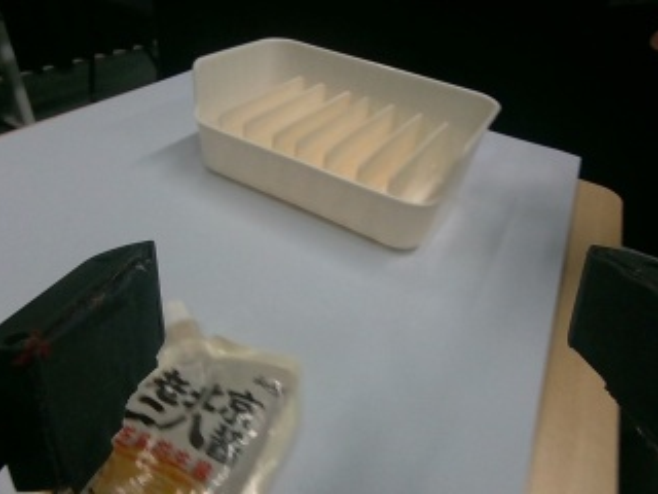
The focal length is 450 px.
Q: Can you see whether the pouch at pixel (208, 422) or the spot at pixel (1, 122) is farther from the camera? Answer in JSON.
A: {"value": "spot at pixel (1, 122)"}
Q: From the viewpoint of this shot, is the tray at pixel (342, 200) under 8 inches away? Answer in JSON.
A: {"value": false}
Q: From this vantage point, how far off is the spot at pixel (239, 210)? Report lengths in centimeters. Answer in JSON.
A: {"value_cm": 37.0}
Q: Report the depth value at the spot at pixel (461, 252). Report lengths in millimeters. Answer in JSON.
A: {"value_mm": 363}
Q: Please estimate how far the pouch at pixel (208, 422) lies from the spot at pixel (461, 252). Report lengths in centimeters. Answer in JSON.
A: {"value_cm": 24.0}
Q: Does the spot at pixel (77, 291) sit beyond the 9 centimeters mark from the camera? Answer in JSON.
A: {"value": false}
